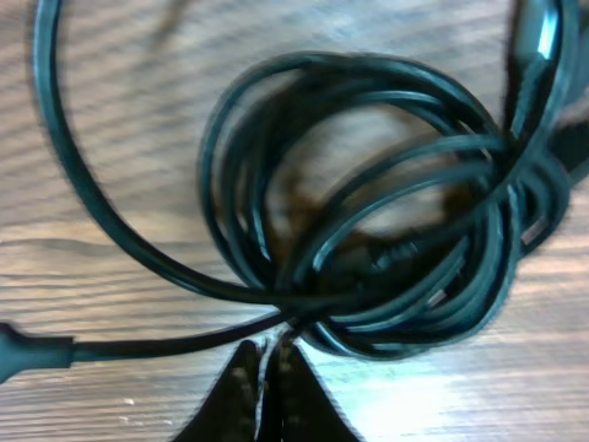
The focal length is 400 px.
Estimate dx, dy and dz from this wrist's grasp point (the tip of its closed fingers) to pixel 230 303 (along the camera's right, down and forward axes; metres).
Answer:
(-0.020, -0.001, 0.062)

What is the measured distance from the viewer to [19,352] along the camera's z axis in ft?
0.54

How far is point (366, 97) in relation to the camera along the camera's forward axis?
0.420 feet

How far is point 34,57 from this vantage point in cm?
13.1

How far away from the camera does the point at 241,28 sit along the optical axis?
5.03 inches

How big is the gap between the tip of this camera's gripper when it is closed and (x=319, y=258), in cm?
5.2

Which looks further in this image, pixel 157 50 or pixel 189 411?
pixel 189 411

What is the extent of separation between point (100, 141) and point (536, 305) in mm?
174

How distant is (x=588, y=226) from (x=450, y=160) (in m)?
0.06

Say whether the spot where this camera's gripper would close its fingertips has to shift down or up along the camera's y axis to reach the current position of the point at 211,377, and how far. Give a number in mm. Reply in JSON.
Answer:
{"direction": "down", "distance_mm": 33}

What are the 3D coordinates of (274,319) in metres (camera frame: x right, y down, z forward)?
(-0.008, 0.039, 0.158)

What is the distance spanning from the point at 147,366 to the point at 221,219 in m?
0.07

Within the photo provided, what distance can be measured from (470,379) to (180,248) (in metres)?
0.13

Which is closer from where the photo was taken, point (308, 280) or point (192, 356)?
point (308, 280)

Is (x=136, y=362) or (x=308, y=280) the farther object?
(x=136, y=362)

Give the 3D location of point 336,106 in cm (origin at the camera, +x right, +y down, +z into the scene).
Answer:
(1.3, -3.7, 12.9)

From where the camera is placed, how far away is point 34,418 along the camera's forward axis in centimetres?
17.6

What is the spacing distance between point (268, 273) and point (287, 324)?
0.02 meters

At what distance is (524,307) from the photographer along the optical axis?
0.16m

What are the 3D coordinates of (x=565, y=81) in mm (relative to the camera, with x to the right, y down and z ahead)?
(82, -42, 124)

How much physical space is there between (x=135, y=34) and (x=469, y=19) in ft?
0.35

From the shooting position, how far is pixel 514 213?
133mm

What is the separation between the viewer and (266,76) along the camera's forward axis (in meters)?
0.13

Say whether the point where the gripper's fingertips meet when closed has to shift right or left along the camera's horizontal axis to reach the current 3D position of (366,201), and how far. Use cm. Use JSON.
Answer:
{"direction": "right", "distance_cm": 3.0}

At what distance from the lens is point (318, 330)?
0.465 ft
